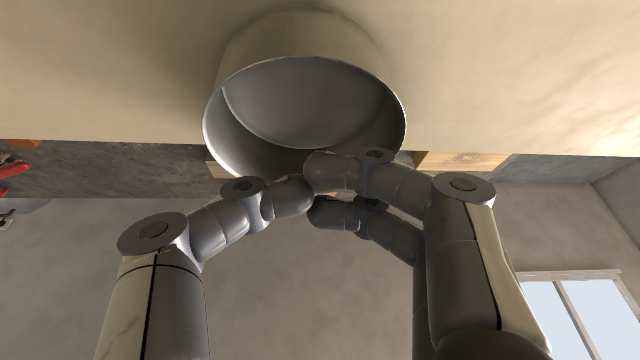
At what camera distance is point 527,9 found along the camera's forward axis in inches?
4.58

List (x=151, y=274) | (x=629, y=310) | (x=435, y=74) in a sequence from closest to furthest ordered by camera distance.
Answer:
(x=151, y=274), (x=435, y=74), (x=629, y=310)

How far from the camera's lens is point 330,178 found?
0.323 ft

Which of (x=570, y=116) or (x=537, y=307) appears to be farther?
(x=537, y=307)

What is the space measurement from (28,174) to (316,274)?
1531 mm

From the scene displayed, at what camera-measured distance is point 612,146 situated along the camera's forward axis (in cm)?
21.0

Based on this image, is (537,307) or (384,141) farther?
(537,307)

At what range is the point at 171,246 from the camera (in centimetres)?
7.3

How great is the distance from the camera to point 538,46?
132mm

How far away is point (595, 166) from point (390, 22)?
10.511 feet

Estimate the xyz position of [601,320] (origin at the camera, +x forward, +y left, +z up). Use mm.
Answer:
(1767, -2024, -1010)

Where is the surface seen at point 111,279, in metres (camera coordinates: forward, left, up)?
(1.657, 1.405, -0.671)

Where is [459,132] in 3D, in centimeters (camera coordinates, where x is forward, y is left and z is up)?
(18.7, -10.6, 3.6)

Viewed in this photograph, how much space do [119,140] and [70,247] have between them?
2311 mm

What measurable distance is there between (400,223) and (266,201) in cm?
5.4

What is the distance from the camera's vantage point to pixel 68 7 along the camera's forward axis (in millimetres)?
108

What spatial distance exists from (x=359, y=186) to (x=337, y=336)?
1.802m

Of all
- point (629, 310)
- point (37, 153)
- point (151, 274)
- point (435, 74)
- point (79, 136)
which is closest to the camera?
point (151, 274)

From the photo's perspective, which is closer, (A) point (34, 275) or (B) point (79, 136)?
(B) point (79, 136)

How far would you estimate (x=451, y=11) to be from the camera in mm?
116

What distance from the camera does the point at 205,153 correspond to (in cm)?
58.3

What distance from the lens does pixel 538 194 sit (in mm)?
2340

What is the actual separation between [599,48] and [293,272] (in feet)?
6.021
